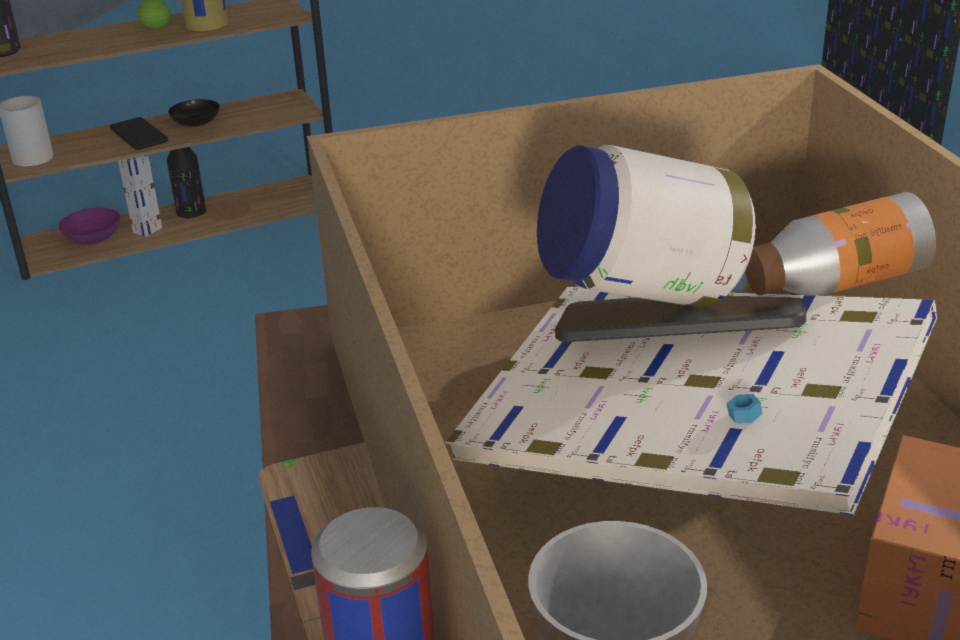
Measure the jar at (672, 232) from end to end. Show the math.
Physical span ≈ 12.9 cm
Edges: (539, 205), (752, 248)
Apparent span = √((752 - 539)² + (248 - 205)²) = 217 px
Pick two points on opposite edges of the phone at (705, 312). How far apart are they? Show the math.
Physical span ≈ 14.9 cm
Edges: (558, 322), (804, 306)
Apparent span = √((804 - 558)² + (322 - 306)²) = 247 px
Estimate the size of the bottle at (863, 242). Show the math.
Physical span ≈ 11.5 cm
Edges: (745, 273), (933, 225)
Apparent span = √((933 - 745)² + (273 - 225)²) = 194 px
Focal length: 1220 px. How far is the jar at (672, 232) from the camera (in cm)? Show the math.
Distance from the camera = focal length · physical span / apparent span = 1220 · 12.9 / 217 = 72.5 cm
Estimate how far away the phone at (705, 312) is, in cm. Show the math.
Distance from the camera = focal length · physical span / apparent span = 1220 · 14.9 / 247 = 73.6 cm
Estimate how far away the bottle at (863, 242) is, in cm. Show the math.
Distance from the camera = focal length · physical span / apparent span = 1220 · 11.5 / 194 = 72.3 cm
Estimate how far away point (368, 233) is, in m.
0.91
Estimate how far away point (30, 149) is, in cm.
229.9
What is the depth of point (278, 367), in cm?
92.5
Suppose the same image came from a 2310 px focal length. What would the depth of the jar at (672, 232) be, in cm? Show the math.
Distance from the camera = focal length · physical span / apparent span = 2310 · 12.9 / 217 = 137.3 cm
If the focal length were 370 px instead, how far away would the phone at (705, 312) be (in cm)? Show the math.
Distance from the camera = focal length · physical span / apparent span = 370 · 14.9 / 247 = 22.3 cm
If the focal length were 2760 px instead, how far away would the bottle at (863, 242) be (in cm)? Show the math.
Distance from the camera = focal length · physical span / apparent span = 2760 · 11.5 / 194 = 163.6 cm
